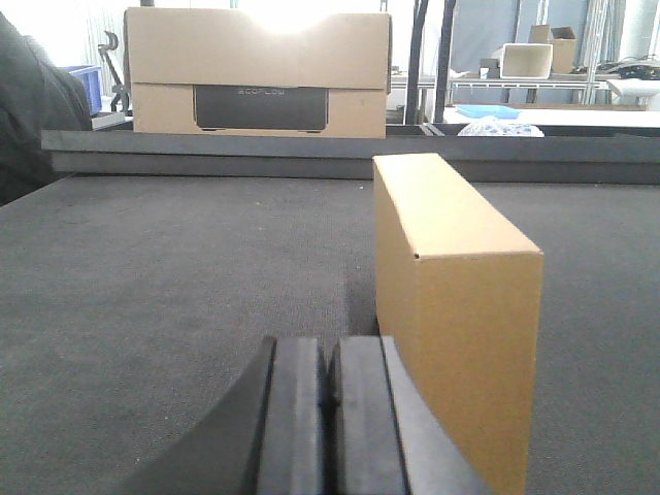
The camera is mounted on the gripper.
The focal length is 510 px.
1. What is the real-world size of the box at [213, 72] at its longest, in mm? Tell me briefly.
The real-world length of the box at [213, 72] comes to approximately 464 mm.
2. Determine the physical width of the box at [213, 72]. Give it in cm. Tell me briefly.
The width across the box at [213, 72] works out to 19.5 cm.
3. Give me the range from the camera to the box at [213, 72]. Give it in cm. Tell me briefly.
The estimated depth of the box at [213, 72] from the camera is 91.6 cm.
